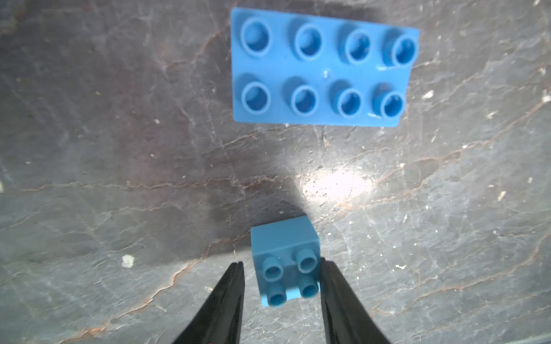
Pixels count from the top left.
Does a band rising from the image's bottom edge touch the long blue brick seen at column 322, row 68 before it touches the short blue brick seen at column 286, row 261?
No.
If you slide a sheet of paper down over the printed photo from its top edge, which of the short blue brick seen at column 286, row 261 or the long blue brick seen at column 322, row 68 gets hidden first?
The long blue brick.
